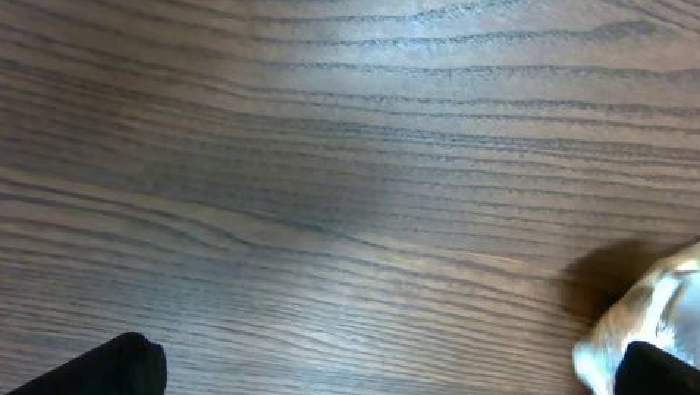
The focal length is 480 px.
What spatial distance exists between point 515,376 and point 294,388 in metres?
0.11

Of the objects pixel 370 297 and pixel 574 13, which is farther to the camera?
pixel 370 297

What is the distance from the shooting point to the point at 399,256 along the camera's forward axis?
215 mm

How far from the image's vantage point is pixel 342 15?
0.596ft

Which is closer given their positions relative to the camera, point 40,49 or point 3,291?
point 40,49

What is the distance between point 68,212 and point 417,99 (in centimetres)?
14.6

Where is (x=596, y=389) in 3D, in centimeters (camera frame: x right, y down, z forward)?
(11.9, 9.3, 22.1)

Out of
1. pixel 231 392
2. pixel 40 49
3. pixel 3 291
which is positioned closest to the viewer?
pixel 40 49

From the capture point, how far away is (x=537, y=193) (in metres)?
0.21

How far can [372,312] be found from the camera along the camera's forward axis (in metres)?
0.22

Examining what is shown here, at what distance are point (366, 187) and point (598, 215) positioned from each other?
0.11 metres

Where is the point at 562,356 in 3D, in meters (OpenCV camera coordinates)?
(0.112, 0.084, 0.243)

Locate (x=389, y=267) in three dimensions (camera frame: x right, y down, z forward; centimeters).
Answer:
(1.8, 3.2, 21.7)

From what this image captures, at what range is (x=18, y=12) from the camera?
6.76 inches

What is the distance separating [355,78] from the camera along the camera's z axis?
18.9 cm

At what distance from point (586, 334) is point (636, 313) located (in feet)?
0.12

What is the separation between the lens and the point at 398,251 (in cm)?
21.5

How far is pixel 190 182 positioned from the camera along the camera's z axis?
0.643 ft

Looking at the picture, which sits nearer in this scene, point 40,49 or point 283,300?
point 40,49

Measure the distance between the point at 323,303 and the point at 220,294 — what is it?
4.5cm

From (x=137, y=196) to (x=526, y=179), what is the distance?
0.16m

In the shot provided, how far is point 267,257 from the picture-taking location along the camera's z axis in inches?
8.24

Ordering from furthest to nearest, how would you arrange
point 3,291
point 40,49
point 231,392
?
point 231,392
point 3,291
point 40,49
